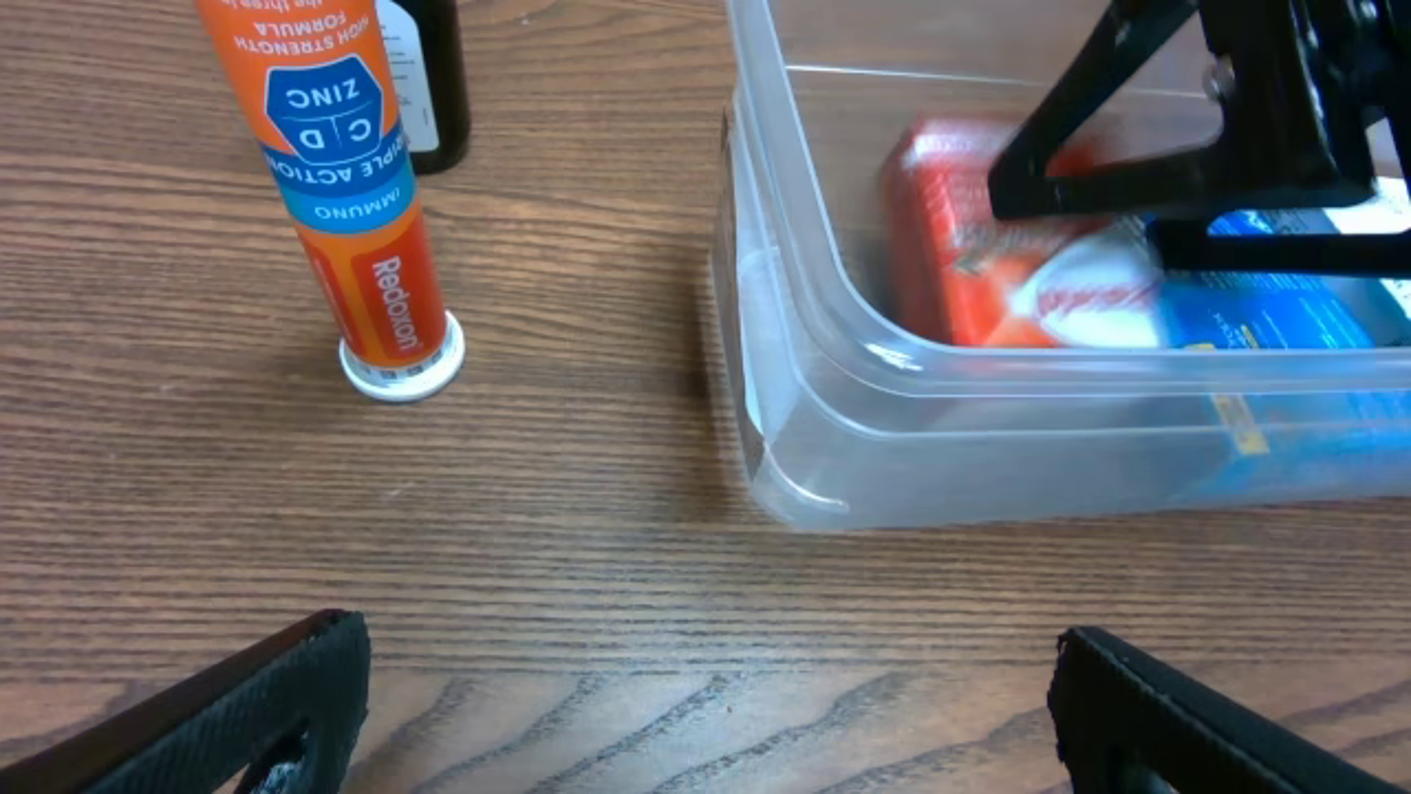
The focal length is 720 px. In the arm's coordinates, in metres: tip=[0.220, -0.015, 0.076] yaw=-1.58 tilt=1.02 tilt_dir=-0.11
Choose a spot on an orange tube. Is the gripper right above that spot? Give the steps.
Orange tube: at (300, 51)
Spot straight below the gripper: (641, 736)
Error right in the picture ≈ -0.072 m
Error up in the picture ≈ 0.089 m
Picture right, in the arm's axes = (cos(yaw), sin(yaw)) = (cos(-1.58), sin(-1.58)) = (-0.009, -1.000)
Picture up, in the arm's axes = (-sin(yaw), cos(yaw)) = (1.000, -0.009)
Move = error right × picture right + error up × picture up = -0.072 × (-0.009, -1.000) + 0.089 × (1.000, -0.009) = (0.090, 0.071) m
New position = tip + move = (0.220, -0.015) + (0.090, 0.071) = (0.310, 0.056) m
Distance to move = √(0.090² + 0.071²) = 0.115 m
Lined up (within 0.02 m)? 0.115 ≥ 0.02, so no
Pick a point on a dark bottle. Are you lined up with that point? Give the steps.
Dark bottle: at (444, 76)
Spot straight below the gripper: (641, 736)
Error right in the picture ≈ -0.076 m
Error up in the picture ≈ 0.180 m
Picture right, in the arm's axes = (cos(yaw), sin(yaw)) = (cos(-1.58), sin(-1.58)) = (-0.009, -1.000)
Picture up, in the arm's axes = (-sin(yaw), cos(yaw)) = (1.000, -0.009)
Move = error right × picture right + error up × picture up = -0.076 × (-0.009, -1.000) + 0.180 × (1.000, -0.009) = (0.181, 0.074) m
New position = tip + move = (0.220, -0.015) + (0.181, 0.074) = (0.401, 0.059) m
Distance to move = √(0.181² + 0.074²) = 0.196 m
Lined up (within 0.02 m)? 0.196 ≥ 0.02, so no
